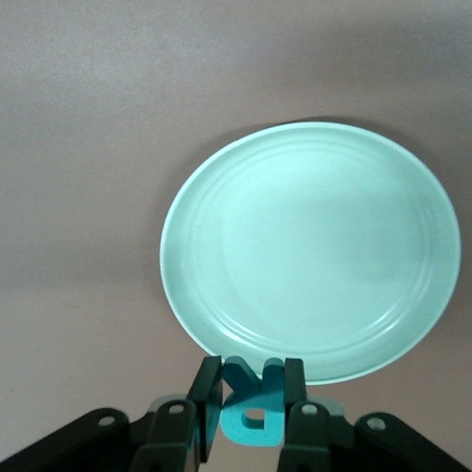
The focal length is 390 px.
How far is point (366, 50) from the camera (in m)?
0.227
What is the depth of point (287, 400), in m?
0.128
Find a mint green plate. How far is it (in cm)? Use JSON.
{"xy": [310, 248], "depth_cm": 27.8}
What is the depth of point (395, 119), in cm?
24.4
